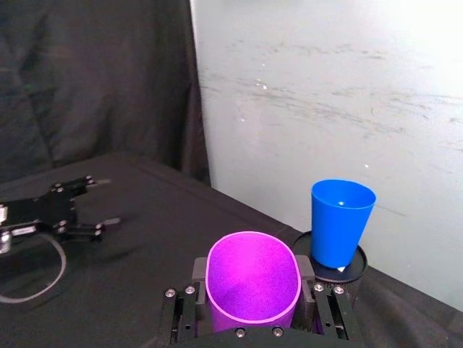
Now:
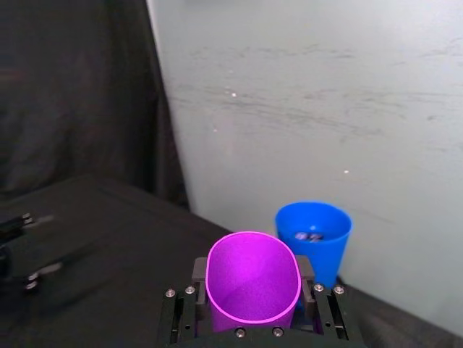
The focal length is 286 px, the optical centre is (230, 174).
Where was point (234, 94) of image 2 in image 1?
[264, 87]
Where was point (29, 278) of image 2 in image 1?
[96, 227]
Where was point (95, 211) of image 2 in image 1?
[132, 184]
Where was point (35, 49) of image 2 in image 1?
[88, 33]
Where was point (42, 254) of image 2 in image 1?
[89, 216]
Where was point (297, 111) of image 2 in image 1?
[325, 106]
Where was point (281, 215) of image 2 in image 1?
[315, 187]
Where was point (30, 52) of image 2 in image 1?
[84, 36]
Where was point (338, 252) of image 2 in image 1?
[363, 218]
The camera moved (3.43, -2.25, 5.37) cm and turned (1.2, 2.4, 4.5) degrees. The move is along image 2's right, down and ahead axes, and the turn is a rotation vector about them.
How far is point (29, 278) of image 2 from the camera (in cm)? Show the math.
Same point in image 1: (96, 227)
Lens distortion: small
Corrected for the turn = (96, 227) rotated by (-1.2, -2.4, -4.5) degrees = (85, 245)
Disparity in x = 85 - 29 = 56 px
Pixels from centre = 85 - 230 = -145 px
Depth = (focal length · move right - pixels from centre · move ahead) / disparity = (286 · 3.43 - (-145) · 5.37) / 56 = (980.98 - (-778.65)) / 56 = 1759.63 / 56 = 31.4 cm
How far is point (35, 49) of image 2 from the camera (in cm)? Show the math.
Same point in image 1: (88, 33)
Lens distortion: small
Corrected for the turn = (88, 33) rotated by (-1.2, -2.4, -4.5) degrees = (64, 49)
Disparity in x = 64 - 35 = 29 px
Pixels from centre = 64 - 230 = -166 px
Depth = (focal length · move right - pixels from centre · move ahead) / disparity = (286 · 3.43 - (-166) · 5.37) / 29 = (980.98 - (-891.42)) / 29 = 1872.4 / 29 = 64.6 cm
